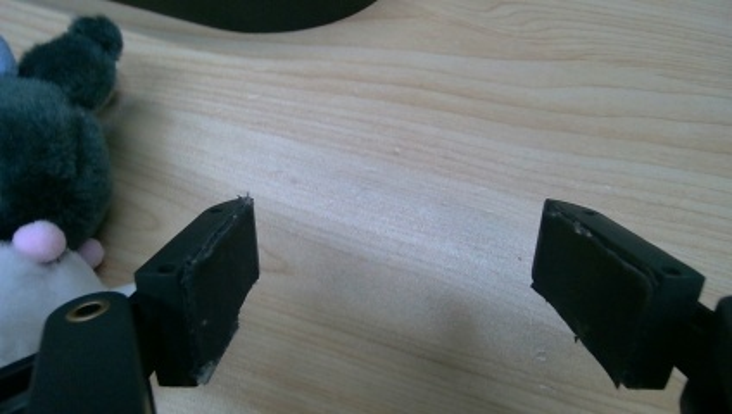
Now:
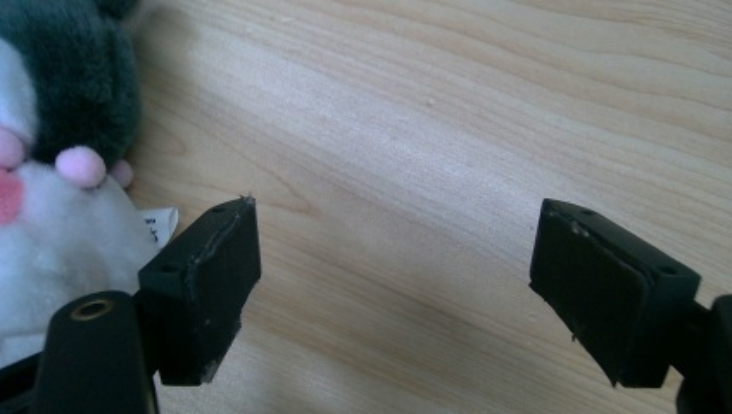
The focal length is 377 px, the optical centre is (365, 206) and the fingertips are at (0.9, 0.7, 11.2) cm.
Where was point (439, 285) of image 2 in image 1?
[430, 331]
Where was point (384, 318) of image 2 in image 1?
[375, 375]
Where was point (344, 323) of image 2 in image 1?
[331, 386]
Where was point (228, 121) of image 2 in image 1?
[201, 192]
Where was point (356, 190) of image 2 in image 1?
[332, 243]
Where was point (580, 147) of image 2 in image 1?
[553, 173]
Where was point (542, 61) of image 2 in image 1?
[499, 101]
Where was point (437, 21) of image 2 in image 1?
[394, 80]
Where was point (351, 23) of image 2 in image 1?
[313, 92]
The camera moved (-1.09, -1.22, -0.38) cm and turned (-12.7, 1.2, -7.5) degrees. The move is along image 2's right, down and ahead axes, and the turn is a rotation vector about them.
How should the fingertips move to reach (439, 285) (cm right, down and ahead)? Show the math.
Match in image 1: (430, 331)
Lens distortion: small
Corrected for the turn = (430, 331) rotated by (12.7, -1.2, 7.5) degrees = (408, 250)
Disparity in y = 250 - 285 = -35 px
Pixels from centre = 250 - 206 = 44 px
Depth = (focal length × move down - pixels from centre × move ahead) / disparity = (377 × (-1.22) - 44 × (-0.38)) / (-35) = (-459.94 - (-16.72)) / (-35) = -443.22 / (-35) = 12.7 cm
Right of the camera = (x - centre x) × depth / focal length = (439 - 365) × 12.7 / 377 = 2.5 cm
Down from the camera = (y - centre y) × depth / focal length = (285 - 206) × 12.7 / 377 = 2.7 cm
From the fingertips = (right, down, depth) - fingertips = (2.5, 2.7, 12.7) - (0.9, 0.7, 11.2) = (1.6, 2.0, 1.5) cm
Between the fingers? no
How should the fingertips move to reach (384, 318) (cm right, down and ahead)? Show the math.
Match in image 1: (375, 375)
Lens distortion: small
Corrected for the turn = (375, 375) rotated by (12.7, -1.2, 7.5) degrees = (351, 282)
Disparity in y = 282 - 318 = -36 px
Pixels from centre = 282 - 206 = 76 px
Depth = (focal length × move down - pixels from centre × move ahead) / disparity = (377 × (-1.22) - 76 × (-0.38)) / (-36) = (-459.94 - (-28.88)) / (-36) = -431.06 / (-36) = 12.0 cm
Right of the camera = (x - centre x) × depth / focal length = (384 - 365) × 12.0 / 377 = 0.6 cm
Down from the camera = (y - centre y) × depth / focal length = (318 - 206) × 12.0 / 377 = 3.6 cm
From the fingertips = (right, down, depth) - fingertips = (0.6, 3.6, 12.0) - (0.9, 0.7, 11.2) = (-0.3, 2.9, 0.8) cm
Between the fingers? no
